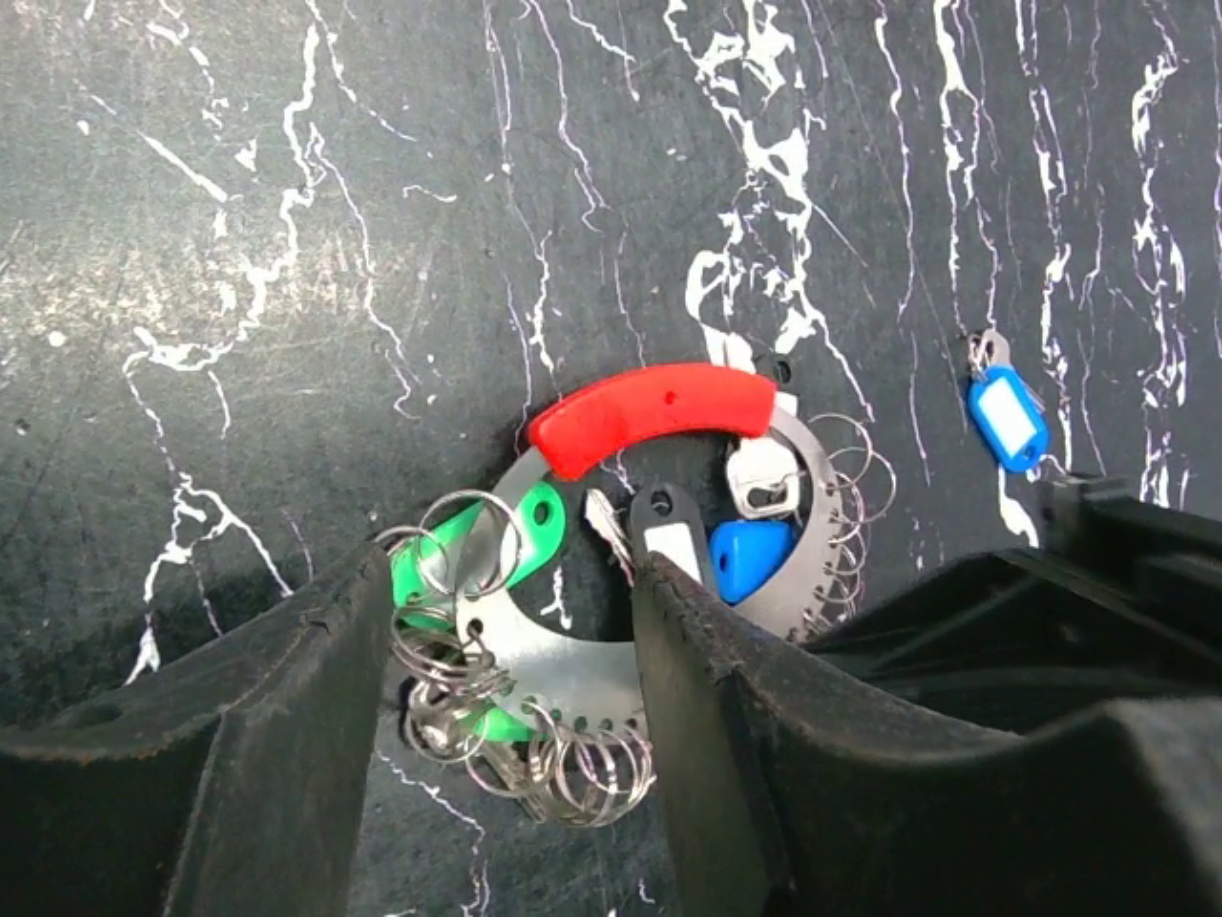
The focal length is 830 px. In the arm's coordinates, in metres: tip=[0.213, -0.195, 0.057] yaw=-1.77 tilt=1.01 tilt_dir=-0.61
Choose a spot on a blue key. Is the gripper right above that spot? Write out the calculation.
Blue key: at (753, 543)
Going straight down, the gripper lands at: (412, 547)
Gap right in the image ~ 0.097 m
Gap up in the image ~ -0.002 m
Image right, in the arm's axes = (cos(yaw), sin(yaw)) = (cos(-1.77), sin(-1.77)) = (-0.198, -0.980)
Image up, in the arm's axes = (-sin(yaw), cos(yaw)) = (0.980, -0.198)
Move = gap right * image right + gap up * image up = 0.097 * (-0.198, -0.980) + (-0.002) * (0.980, -0.198) = (-0.021, -0.095) m
Target = tip + move = (0.213, -0.195) + (-0.021, -0.095) = (0.192, -0.290) m
Distance to move = sqrt((-0.021)**2 + (-0.095)**2) = 0.097 m
Lined up (within 0.02 m)? 0.097 >= 0.02, so no
